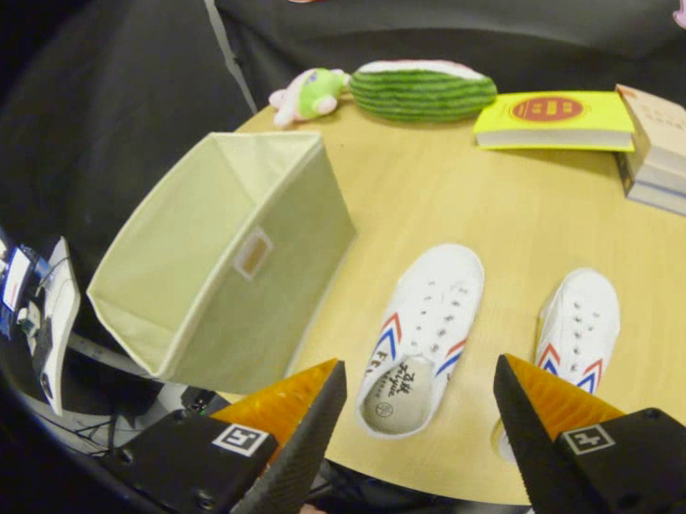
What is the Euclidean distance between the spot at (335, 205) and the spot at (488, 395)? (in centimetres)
28.4 centimetres
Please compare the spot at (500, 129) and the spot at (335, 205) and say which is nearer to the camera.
the spot at (335, 205)
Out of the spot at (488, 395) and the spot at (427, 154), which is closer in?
the spot at (488, 395)
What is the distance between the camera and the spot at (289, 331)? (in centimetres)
32.2 centimetres
